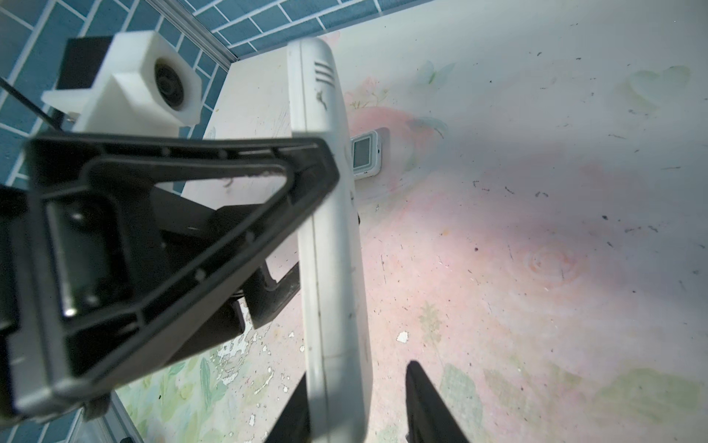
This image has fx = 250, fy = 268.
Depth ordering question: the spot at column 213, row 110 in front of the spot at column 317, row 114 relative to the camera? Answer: Nope
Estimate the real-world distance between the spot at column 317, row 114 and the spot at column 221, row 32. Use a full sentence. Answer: From the spot at column 317, row 114 to the spot at column 221, row 32 it is 27.2 in.
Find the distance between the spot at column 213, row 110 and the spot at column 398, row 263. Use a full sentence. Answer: As the crow flies, the spot at column 213, row 110 to the spot at column 398, row 263 is 24.8 in.
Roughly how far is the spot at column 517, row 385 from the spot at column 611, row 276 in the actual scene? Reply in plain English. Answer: Straight-line distance, the spot at column 517, row 385 to the spot at column 611, row 276: 4.1 in.
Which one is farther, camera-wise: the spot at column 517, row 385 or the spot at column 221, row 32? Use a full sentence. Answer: Looking at the spot at column 517, row 385 and the spot at column 221, row 32, the one further back is the spot at column 221, row 32.
